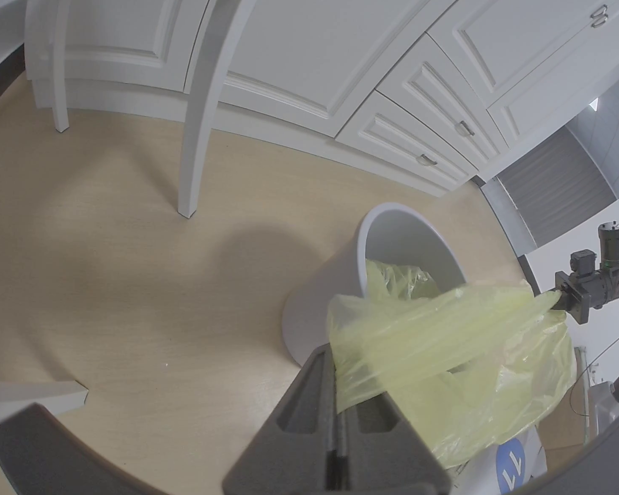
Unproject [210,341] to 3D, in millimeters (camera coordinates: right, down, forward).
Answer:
(-148, 140, 303)

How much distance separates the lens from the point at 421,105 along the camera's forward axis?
489mm

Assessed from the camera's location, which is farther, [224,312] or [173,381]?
[224,312]

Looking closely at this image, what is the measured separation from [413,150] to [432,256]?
1.741 feet

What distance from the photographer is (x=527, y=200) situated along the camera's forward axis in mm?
4074

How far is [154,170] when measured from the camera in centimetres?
37.0

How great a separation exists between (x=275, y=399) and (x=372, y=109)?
2.183 ft

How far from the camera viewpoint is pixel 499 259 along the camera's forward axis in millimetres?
1266

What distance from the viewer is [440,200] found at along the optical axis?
1.047 meters

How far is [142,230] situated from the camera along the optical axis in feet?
1.045

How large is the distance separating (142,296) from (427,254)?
43.5 cm

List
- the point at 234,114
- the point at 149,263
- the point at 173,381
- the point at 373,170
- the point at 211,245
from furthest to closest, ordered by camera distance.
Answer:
1. the point at 373,170
2. the point at 234,114
3. the point at 211,245
4. the point at 149,263
5. the point at 173,381

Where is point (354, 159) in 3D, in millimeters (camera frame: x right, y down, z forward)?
(147, -293, 684)

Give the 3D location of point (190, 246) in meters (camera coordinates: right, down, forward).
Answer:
(-0.201, -0.001, 0.351)

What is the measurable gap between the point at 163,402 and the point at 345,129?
2.265 ft

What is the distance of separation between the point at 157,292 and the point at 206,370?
13.4 centimetres

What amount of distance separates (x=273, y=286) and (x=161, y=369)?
0.223 meters

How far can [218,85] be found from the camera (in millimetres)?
188

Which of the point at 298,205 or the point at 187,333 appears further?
the point at 298,205

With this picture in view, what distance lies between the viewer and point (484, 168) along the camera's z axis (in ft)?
2.668

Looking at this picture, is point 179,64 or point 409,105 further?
point 409,105

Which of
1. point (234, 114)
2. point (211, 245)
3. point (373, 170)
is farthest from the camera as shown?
point (373, 170)

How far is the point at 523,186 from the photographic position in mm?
4150
